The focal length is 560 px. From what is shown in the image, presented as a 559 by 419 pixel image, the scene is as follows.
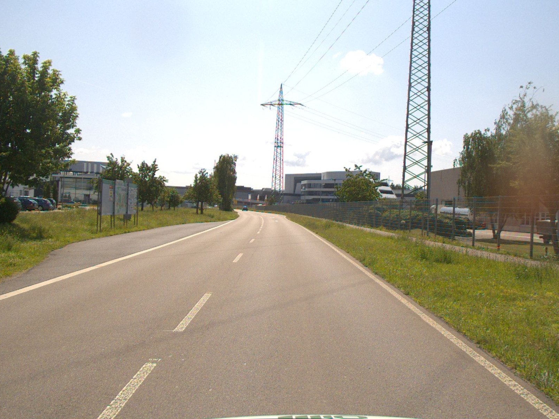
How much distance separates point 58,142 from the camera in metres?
24.5

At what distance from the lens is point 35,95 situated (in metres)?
23.9

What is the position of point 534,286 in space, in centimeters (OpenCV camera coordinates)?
(499, 144, 1095)

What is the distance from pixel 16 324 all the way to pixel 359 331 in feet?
14.2

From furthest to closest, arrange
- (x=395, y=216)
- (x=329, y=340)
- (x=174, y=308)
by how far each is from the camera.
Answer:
(x=395, y=216)
(x=174, y=308)
(x=329, y=340)

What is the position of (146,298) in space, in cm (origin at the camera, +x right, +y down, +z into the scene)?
(-219, 141, 939)

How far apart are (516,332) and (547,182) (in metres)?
15.5

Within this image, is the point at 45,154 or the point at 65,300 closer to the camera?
the point at 65,300

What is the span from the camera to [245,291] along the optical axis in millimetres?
10389

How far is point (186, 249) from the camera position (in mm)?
20128

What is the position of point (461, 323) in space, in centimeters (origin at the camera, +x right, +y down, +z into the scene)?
(243, 146, 748)

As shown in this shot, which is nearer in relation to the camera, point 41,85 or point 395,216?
point 41,85

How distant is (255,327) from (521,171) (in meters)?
17.1

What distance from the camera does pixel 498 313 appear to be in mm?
8014

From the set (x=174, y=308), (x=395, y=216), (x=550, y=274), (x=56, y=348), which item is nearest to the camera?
(x=56, y=348)

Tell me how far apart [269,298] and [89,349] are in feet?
13.3

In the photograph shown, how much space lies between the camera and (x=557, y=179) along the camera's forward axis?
20.0 metres

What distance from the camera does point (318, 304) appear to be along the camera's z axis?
8873 millimetres

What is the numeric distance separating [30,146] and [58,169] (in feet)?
11.0

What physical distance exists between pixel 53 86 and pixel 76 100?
109cm

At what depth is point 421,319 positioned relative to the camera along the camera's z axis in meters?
7.83

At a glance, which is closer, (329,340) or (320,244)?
(329,340)

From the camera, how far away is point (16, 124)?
75.0 ft
